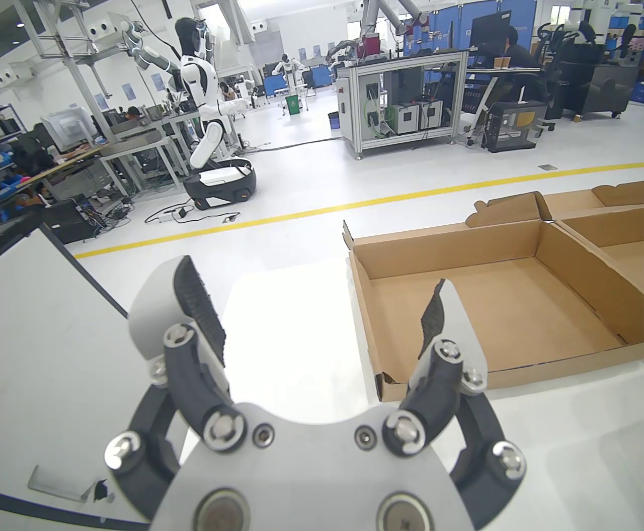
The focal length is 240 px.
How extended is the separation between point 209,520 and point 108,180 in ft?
15.13

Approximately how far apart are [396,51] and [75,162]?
4.19 m

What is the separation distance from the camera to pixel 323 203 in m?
2.17

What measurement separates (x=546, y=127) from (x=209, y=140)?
3846 millimetres

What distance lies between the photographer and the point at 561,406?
0.751 ft

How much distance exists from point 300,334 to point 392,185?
217.5 centimetres

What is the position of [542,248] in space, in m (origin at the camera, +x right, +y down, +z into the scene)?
(0.375, -0.034, 0.376)

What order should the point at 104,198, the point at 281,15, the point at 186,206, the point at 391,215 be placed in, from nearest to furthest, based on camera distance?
the point at 391,215 < the point at 186,206 < the point at 104,198 < the point at 281,15

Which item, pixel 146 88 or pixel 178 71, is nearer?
pixel 178 71

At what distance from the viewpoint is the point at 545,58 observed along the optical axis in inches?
99.92

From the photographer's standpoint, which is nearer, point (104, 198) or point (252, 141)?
point (104, 198)

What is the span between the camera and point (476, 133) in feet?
8.79

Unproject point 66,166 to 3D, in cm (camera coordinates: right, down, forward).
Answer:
(-302.5, -124.7, 270.0)

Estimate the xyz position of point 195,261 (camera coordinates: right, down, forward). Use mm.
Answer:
(-917, -60, 1841)

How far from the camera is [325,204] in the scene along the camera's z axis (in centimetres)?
216.3

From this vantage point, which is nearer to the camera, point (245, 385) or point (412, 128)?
point (245, 385)

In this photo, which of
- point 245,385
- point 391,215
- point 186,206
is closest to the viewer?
point 245,385

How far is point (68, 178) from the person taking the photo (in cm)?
269.1

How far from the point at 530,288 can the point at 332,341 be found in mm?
309

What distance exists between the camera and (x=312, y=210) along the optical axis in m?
2.10

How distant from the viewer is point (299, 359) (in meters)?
0.34

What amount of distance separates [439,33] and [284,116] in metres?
3.61

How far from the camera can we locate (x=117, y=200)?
324.3cm
